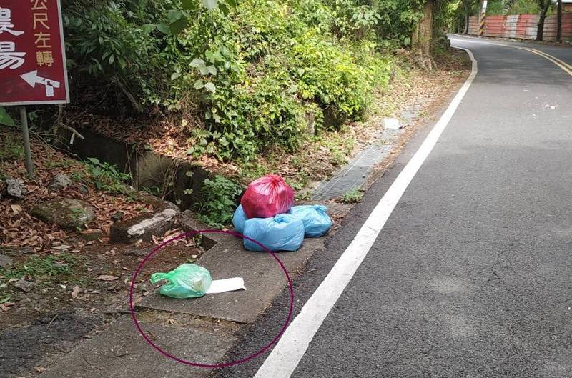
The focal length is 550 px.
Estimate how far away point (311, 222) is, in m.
5.105
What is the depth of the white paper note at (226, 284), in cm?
413.3
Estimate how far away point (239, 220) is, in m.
5.230
